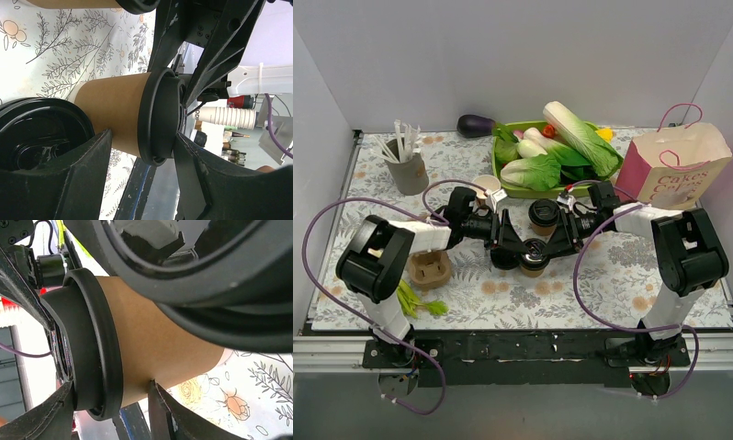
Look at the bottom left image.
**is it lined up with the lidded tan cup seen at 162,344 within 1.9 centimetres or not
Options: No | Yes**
No

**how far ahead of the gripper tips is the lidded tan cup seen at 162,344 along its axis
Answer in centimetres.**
1.1 centimetres.

